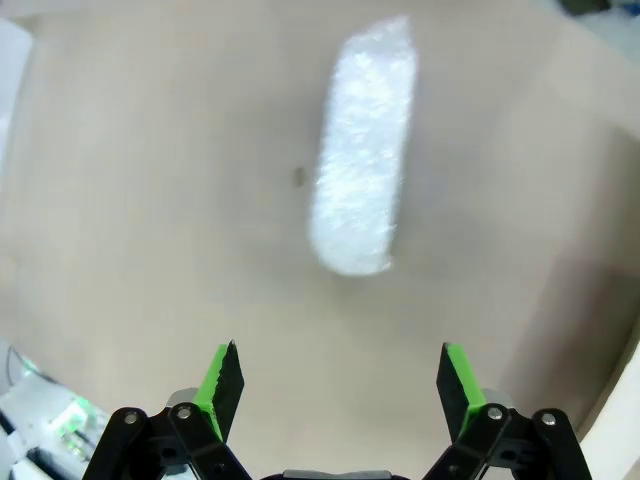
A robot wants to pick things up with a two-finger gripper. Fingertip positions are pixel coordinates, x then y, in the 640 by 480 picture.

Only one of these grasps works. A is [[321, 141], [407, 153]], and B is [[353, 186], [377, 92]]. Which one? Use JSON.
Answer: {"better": "A", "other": "too_narrow"}

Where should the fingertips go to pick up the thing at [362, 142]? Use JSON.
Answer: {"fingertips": [[316, 131], [414, 146]]}

